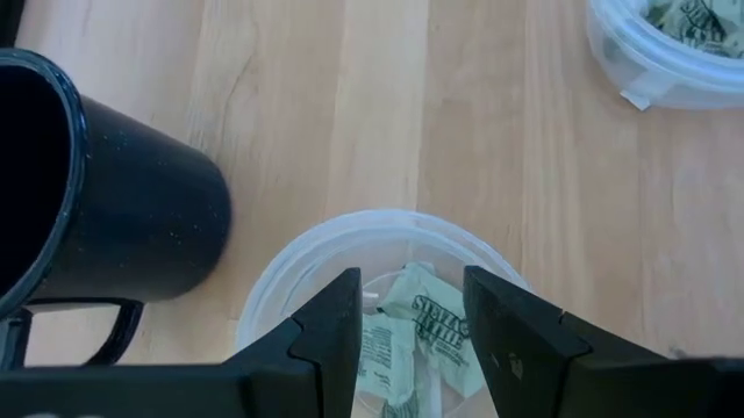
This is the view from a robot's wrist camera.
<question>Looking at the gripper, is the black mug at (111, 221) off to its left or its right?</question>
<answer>left</answer>
